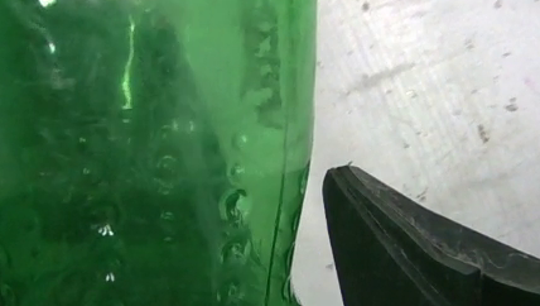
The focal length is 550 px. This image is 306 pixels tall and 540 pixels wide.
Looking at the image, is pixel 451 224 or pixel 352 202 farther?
pixel 352 202

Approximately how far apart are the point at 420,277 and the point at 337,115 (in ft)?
0.924

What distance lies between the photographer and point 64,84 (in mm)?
80

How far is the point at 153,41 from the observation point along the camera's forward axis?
0.083 m

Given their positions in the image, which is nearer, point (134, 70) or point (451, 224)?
point (134, 70)

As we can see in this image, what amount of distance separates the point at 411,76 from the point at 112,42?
12.05 inches

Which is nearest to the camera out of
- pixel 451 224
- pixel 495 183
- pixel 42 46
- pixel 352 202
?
pixel 42 46

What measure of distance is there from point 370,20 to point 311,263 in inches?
6.47

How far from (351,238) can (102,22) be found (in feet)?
0.258

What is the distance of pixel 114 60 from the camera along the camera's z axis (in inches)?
3.22

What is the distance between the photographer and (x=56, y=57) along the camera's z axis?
8.0cm

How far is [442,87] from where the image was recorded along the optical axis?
0.360m

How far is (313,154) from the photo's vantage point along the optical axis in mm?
370

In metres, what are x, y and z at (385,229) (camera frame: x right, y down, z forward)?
(0.021, 0.014, 0.108)

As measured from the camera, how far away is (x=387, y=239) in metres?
0.107

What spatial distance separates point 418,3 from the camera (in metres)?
0.366

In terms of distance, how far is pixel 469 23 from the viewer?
0.360 metres

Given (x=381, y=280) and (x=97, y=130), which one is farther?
(x=381, y=280)

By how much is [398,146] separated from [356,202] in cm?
24.4

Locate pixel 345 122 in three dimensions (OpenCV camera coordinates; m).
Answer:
(0.048, -0.021, 0.368)

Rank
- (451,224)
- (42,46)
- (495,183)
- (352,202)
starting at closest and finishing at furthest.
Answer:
(42,46) → (451,224) → (352,202) → (495,183)

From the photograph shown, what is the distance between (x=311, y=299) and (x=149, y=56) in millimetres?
303

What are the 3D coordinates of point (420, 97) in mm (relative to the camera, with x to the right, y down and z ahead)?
(95, -36, 362)
